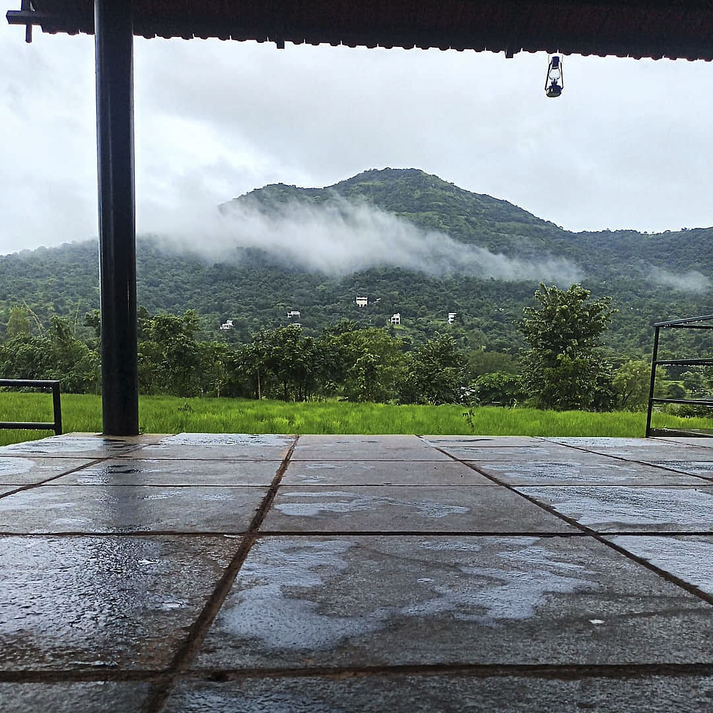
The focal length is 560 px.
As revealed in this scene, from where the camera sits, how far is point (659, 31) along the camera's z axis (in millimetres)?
3531

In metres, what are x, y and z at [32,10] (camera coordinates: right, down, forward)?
(-1.96, -2.09, 3.35)

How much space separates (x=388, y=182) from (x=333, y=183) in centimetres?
781

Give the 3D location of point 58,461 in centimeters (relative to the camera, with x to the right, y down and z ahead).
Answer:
(-116, 41, 217)

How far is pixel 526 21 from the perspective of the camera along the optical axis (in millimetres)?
3461

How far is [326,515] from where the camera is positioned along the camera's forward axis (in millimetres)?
1312

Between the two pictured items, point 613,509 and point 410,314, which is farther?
point 410,314

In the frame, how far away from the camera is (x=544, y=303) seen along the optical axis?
24797mm

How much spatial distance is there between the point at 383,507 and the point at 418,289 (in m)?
36.9

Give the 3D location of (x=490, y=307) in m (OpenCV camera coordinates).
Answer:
(7.84, -2.84, 32.59)

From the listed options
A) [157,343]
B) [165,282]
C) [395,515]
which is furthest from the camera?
[165,282]

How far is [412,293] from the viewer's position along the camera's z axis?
37.3 m

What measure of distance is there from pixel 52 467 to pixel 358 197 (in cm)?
5316

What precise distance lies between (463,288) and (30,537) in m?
36.2

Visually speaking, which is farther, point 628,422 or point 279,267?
point 279,267

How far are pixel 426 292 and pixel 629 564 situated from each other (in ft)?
120

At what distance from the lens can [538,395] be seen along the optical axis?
22.0 m

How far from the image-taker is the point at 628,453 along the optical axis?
2.64m

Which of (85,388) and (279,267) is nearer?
(85,388)

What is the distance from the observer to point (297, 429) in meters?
6.23

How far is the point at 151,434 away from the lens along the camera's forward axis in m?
3.28

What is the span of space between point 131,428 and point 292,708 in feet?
9.30

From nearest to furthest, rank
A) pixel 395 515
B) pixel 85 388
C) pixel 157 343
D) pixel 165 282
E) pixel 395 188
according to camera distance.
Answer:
pixel 395 515 → pixel 85 388 → pixel 157 343 → pixel 165 282 → pixel 395 188
